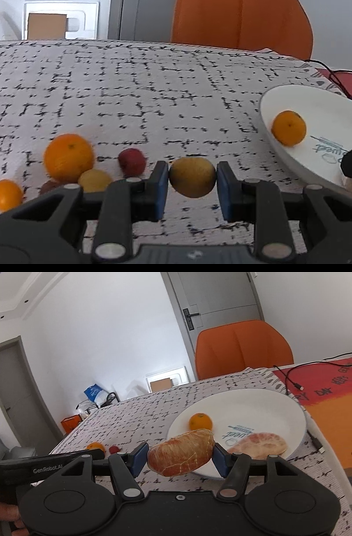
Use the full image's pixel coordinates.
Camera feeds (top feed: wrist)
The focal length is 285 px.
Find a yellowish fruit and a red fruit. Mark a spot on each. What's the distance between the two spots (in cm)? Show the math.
Yellowish fruit: at (94, 179), depth ~ 19.6 cm
Red fruit: at (132, 162), depth ~ 22.5 cm
Gap in the image plane ~ 2.5 cm
Depth gap = 22.5 - 19.6 = 2.9 cm
Distance = sqrt(gap in the image plane**2 + depth gap**2) = sqrt(2.5**2 + 2.9**2) = 3.8 cm
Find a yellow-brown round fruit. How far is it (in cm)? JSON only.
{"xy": [192, 177], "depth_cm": 13.2}
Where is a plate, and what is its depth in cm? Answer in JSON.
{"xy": [330, 109], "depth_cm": 36.5}
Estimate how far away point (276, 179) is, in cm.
26.1
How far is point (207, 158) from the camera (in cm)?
27.2
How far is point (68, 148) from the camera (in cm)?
20.0
